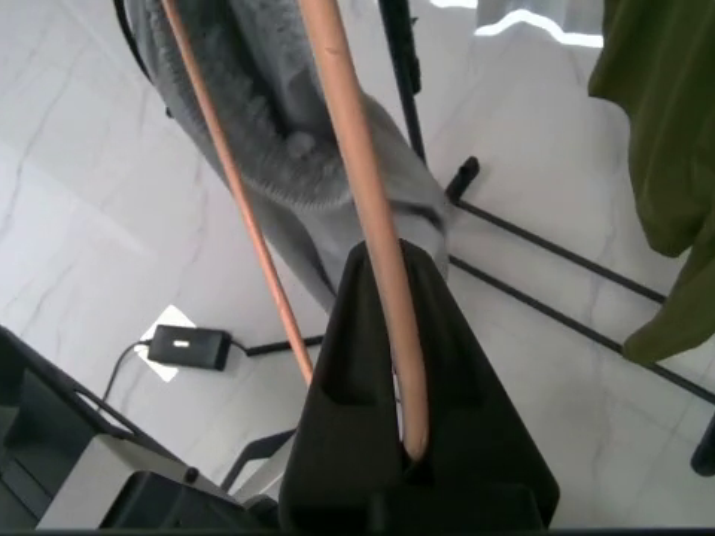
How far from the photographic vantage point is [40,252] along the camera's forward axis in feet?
4.750

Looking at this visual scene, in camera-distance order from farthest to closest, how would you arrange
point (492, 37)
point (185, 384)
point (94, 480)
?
point (492, 37) → point (185, 384) → point (94, 480)

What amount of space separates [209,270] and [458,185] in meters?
0.697

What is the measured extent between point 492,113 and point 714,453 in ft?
3.031

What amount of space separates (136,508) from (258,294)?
890mm

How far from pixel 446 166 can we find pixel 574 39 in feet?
1.705

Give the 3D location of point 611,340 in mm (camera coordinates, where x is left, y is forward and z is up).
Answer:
(-534, 1014, -152)

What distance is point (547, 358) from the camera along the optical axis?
1.033m

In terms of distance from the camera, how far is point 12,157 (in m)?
1.661

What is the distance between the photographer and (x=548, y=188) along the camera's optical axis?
1188 mm

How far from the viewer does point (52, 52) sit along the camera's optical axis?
6.109 feet

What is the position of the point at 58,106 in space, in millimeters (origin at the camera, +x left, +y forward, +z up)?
(1101, 1717, 596)

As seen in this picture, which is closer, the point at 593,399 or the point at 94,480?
the point at 94,480

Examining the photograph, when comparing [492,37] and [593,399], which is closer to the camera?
[593,399]

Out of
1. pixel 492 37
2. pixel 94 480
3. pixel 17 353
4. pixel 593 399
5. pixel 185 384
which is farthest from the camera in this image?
pixel 492 37

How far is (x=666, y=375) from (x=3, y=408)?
1.085 metres

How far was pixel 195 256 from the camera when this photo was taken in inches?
52.14

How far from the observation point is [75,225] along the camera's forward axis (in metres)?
1.462

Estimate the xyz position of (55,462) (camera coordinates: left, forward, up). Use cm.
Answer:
(25.0, 38.6, -16.1)

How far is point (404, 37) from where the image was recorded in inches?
28.31

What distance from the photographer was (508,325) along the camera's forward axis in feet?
3.541

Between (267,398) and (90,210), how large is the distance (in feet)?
2.845
